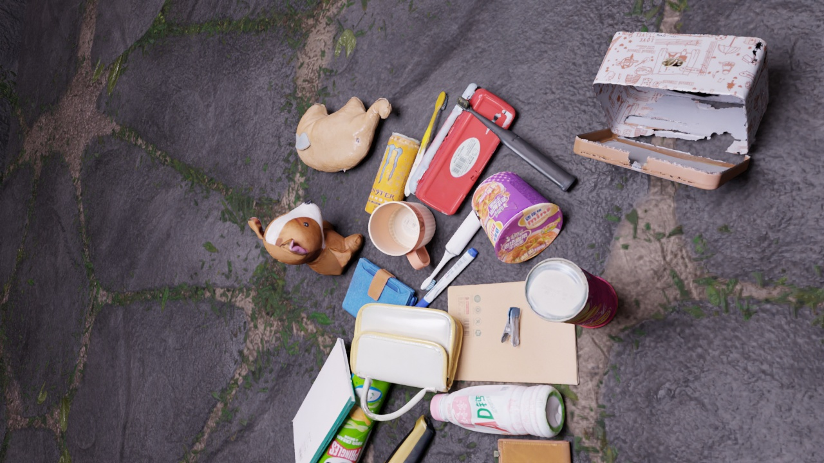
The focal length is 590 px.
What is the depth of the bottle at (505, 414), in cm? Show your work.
Opposite edges: (430, 409), (564, 411)
Physical span ≈ 19.1 cm
Span in pixels = sqrt((564 - 430)^2 + (411 - 409)^2) = 134 px
Depth = focal length * physical span / span in pixels = 590 * 19.1 / 134 = 84.1 cm
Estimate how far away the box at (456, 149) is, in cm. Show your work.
Opposite edges: (494, 94), (427, 205)
Physical span ≈ 21.0 cm
Span in pixels = sqrt((494 - 427)^2 + (205 - 94)^2) = 130 px
Depth = focal length * physical span / span in pixels = 590 * 21.0 / 130 = 95.3 cm
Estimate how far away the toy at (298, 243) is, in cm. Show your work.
Opposite edges: (252, 217), (338, 275)
Physical span ≈ 18.0 cm
Span in pixels = sqrt((338 - 252)^2 + (275 - 217)^2) = 104 px
Depth = focal length * physical span / span in pixels = 590 * 18.0 / 104 = 102.1 cm
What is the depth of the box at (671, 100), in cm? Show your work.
Opposite edges: (575, 138), (754, 138)
Physical span ≈ 21.9 cm
Span in pixels = 754 - 575 = 179 px
Depth = focal length * physical span / span in pixels = 590 * 21.9 / 179 = 72.2 cm
